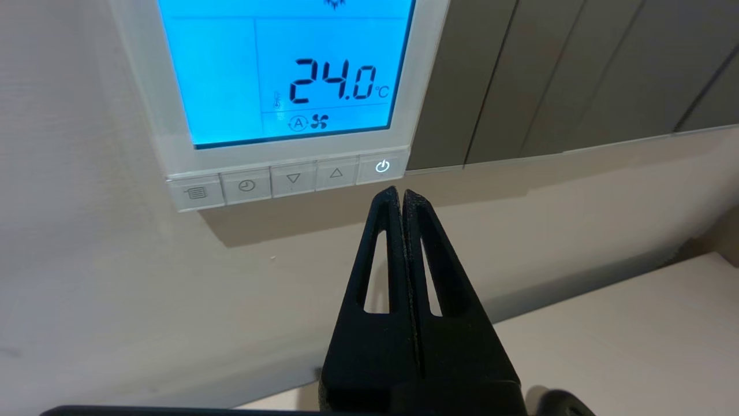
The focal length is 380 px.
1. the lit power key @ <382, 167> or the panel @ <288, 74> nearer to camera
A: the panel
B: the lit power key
A: the panel
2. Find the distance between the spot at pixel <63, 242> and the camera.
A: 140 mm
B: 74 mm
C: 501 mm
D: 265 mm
A: 140 mm
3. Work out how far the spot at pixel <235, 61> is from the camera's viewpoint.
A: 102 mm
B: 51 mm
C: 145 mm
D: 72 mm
A: 102 mm
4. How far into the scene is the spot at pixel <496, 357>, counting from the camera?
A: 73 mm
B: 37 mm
A: 73 mm
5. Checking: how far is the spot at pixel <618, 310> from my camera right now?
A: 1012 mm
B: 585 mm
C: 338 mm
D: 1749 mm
C: 338 mm
